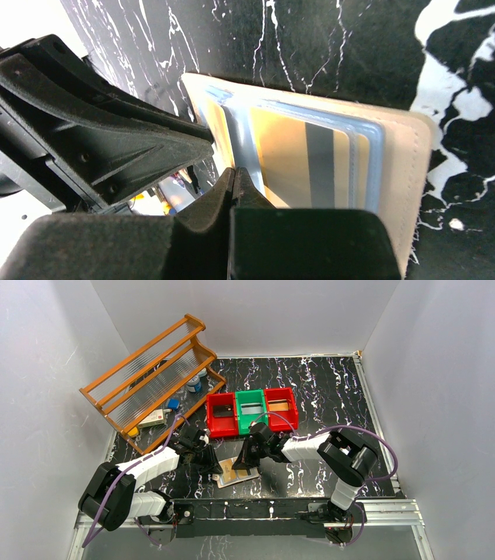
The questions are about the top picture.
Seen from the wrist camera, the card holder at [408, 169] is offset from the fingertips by 6 centimeters to the right.
